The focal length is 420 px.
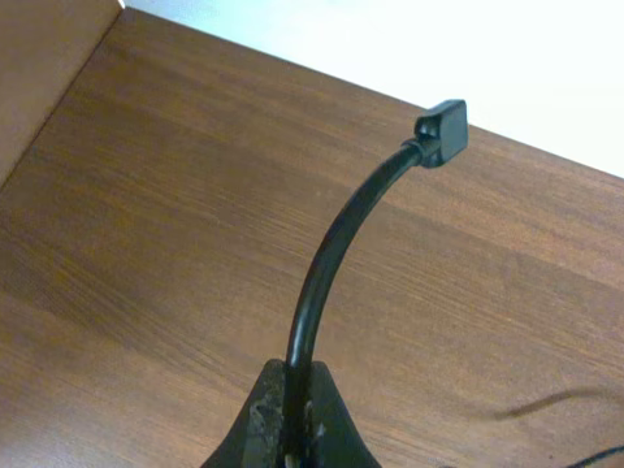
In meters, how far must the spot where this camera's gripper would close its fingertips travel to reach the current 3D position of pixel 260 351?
0.391

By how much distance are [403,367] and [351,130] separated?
0.993 feet

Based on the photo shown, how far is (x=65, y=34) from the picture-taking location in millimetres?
536

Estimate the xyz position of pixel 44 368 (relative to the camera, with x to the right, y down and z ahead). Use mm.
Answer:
(-296, 149, 458)

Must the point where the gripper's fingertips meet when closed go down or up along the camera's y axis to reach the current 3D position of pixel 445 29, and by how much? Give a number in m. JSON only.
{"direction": "up", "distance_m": 0.251}

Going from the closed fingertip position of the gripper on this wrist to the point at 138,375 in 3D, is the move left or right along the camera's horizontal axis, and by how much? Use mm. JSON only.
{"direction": "left", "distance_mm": 188}

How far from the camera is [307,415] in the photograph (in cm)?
7.1

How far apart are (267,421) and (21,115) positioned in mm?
601

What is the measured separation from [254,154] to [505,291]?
1.149 feet

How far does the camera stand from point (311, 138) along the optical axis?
21.83 inches

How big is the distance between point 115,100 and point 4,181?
173 millimetres

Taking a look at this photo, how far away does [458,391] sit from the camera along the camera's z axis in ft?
1.519

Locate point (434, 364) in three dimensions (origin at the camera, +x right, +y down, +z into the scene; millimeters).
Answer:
(137, 145, 471)

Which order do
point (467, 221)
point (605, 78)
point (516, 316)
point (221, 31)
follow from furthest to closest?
point (221, 31) → point (467, 221) → point (516, 316) → point (605, 78)

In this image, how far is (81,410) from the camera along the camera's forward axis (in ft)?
1.462

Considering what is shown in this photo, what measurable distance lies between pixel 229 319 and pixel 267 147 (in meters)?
0.223

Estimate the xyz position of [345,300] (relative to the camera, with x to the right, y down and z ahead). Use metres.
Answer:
(0.038, 0.077, 0.490)

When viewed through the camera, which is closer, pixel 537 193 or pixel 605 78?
pixel 605 78

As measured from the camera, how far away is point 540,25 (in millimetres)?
404

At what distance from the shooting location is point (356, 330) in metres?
0.480

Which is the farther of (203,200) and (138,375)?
(203,200)

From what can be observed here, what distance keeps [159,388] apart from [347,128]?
39.0 centimetres

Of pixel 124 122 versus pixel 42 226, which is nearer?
pixel 42 226

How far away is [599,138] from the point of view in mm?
504

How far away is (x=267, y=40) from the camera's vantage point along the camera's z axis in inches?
22.43

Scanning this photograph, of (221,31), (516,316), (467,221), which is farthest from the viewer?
(221,31)

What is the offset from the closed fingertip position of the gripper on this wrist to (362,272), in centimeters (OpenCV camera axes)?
(6.2, 1.1, 40.6)
